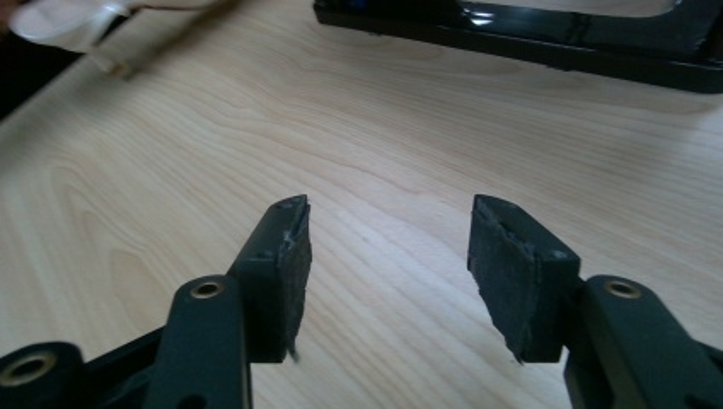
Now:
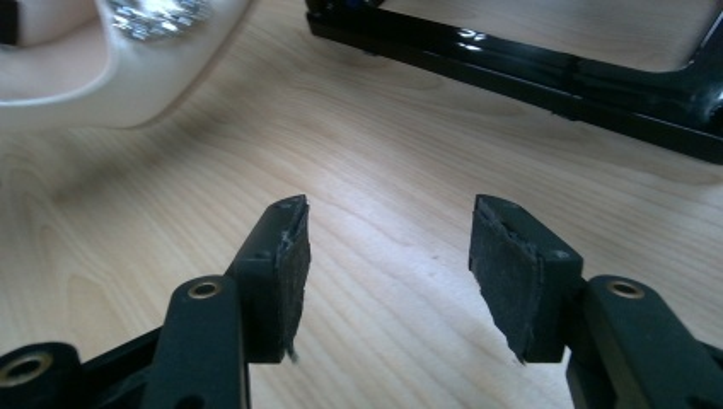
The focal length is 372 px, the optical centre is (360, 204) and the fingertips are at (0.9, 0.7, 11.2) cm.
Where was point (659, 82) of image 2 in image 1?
[647, 25]
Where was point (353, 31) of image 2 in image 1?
[358, 15]
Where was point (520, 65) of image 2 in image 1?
[518, 26]
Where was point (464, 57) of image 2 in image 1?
[464, 25]
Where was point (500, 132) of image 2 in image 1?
[500, 88]
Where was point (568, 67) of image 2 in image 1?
[564, 23]
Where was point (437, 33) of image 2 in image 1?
[437, 7]
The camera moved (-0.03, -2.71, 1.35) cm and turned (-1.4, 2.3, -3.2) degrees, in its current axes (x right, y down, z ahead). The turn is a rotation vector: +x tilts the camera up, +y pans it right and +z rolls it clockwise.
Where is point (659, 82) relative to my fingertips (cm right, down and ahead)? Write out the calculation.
Same point in image 1: (647, 25)
Lens distortion: small
Corrected for the turn = (647, 25) rotated by (1.4, -2.3, 3.2) degrees = (636, 35)
Disparity in y = 35 − 82 = -47 px
Pixels from centre = 35 − 204 = -169 px
Depth = (focal length × move down − pixels from centre × move ahead) ÷ disparity = (372 × (-2.71) − (-169) × 1.35) ÷ (-47) = (-1008.12 − (-228.15)) ÷ (-47) = -779.97 ÷ (-47) = 16.6 cm
Right of the camera ≈ 13.5 cm
Down from the camera ≈ -5.5 cm
Offset = (right, down, depth) − fingertips = (13.5, -5.5, 16.6) − (0.9, 0.7, 11.2) = (12.6, -6.2, 5.4) cm
Between the fingers? no
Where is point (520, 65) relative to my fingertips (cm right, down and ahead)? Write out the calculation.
Same point in image 1: (518, 26)
Lens distortion: small
Corrected for the turn = (518, 26) rotated by (1.4, -2.3, 3.2) degrees = (512, 26)
Disparity in y = 26 − 65 = -39 px
Pixels from centre = 26 − 204 = -178 px
Depth = (focal length × move down − pixels from centre × move ahead) ÷ disparity = (372 × (-2.71) − (-178) × 1.35) ÷ (-39) = (-1008.12 − (-240.3)) ÷ (-39) = -767.82 ÷ (-39) = 19.7 cm
Right of the camera = (x − centre x) × depth ÷ focal length = (520 − 360) × 19.7 ÷ 372 = 8.5 cm
Down from the camera = (y − centre y) × depth ÷ focal length = (65 − 204) × 19.7 ÷ 372 = -7.4 cm
Offset = (right, down, depth) − fingertips = (8.5, -7.4, 19.7) − (0.9, 0.7, 11.2) = (7.6, -8.1, 8.5) cm
Between the fingers? no
